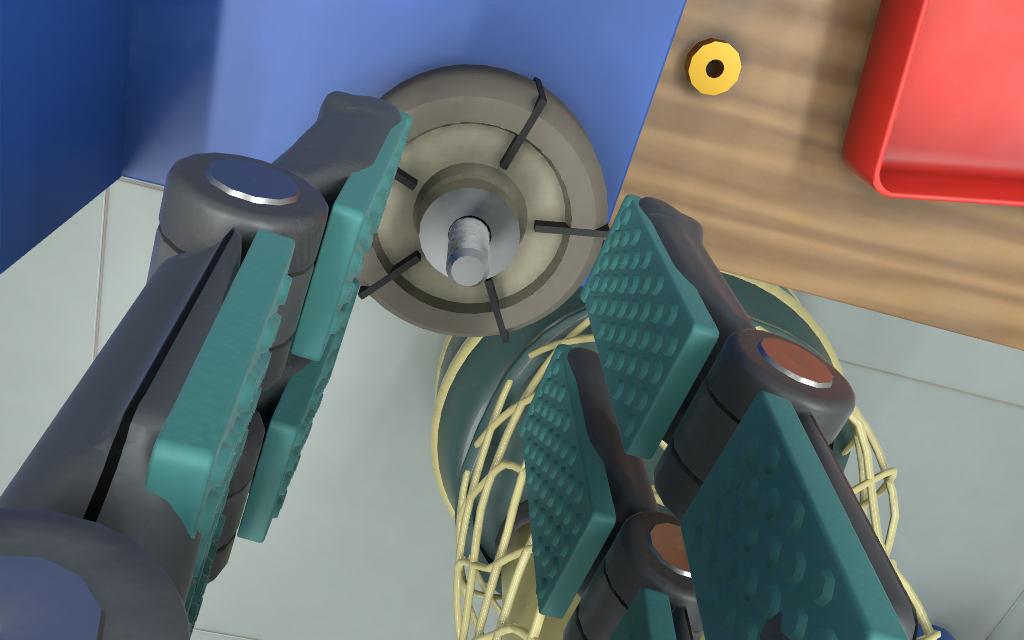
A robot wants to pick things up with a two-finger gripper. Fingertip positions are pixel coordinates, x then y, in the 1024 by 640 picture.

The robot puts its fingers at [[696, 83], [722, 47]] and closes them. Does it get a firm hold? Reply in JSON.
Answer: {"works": false, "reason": "too_narrow"}

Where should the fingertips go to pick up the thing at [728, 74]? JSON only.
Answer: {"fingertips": [[677, 105], [742, 23]]}

